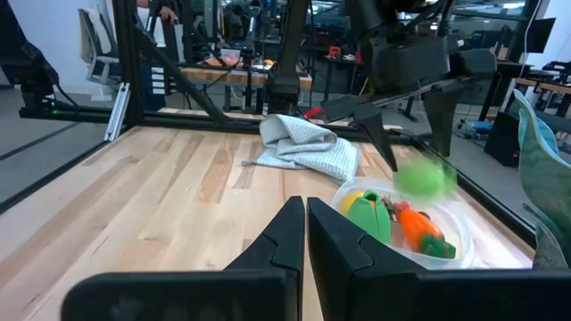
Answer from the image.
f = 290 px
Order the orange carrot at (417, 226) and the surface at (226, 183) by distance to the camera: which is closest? The orange carrot at (417, 226)
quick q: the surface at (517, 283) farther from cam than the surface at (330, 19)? No
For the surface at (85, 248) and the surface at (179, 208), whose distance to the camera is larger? The surface at (179, 208)
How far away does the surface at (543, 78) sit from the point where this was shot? About 3341 mm
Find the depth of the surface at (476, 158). About 2961 mm
